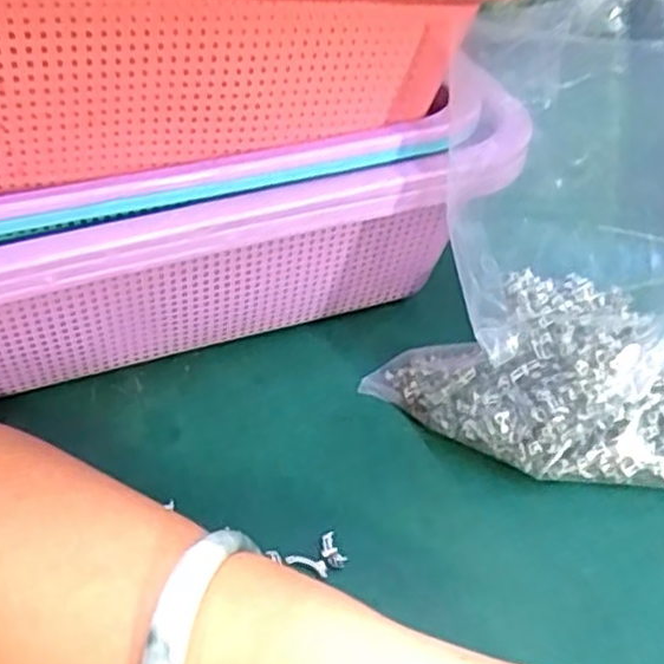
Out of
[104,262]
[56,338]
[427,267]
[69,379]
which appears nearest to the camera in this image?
[104,262]

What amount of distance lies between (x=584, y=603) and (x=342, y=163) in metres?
0.173

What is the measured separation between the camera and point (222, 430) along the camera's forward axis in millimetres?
329

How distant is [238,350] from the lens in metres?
0.362

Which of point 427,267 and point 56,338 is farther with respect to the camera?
point 427,267

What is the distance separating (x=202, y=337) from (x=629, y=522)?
0.606 ft

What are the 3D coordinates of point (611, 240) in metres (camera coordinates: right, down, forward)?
(0.112, -0.036, 0.347)

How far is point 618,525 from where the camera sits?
30.5 centimetres

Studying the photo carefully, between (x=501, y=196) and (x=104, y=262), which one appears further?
(x=501, y=196)

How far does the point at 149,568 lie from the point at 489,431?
148mm

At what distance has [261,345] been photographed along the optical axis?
366 mm

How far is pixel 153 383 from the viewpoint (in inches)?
13.56

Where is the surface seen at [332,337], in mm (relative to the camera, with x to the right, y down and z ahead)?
(-1, 3, 374)

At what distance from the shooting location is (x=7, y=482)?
0.226 m

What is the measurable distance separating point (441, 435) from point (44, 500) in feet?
0.543

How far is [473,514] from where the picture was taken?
1.001 ft

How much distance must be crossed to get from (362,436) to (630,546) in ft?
0.349

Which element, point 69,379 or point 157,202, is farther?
point 69,379

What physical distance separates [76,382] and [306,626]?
0.184m

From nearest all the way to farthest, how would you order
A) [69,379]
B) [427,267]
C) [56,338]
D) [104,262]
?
[104,262] < [56,338] < [69,379] < [427,267]

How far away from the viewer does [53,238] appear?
0.270 m

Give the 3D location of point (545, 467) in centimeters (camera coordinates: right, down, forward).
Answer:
(7.9, 5.2, 31.1)

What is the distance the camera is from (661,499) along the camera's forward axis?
315 mm
